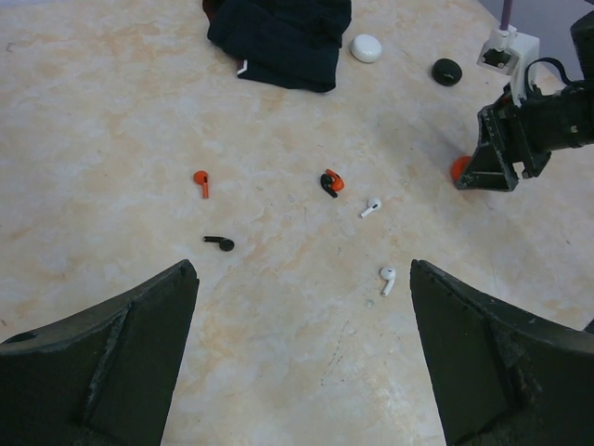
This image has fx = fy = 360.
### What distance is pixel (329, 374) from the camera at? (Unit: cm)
Roughly 34.6 cm

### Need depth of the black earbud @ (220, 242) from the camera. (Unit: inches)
Roughly 14.6 in

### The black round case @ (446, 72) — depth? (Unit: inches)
Roughly 22.4 in

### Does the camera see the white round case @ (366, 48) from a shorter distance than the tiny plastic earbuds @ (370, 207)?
No

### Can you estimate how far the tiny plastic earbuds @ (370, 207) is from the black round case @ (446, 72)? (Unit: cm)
Roughly 30.1 cm

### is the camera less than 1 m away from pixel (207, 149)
Yes

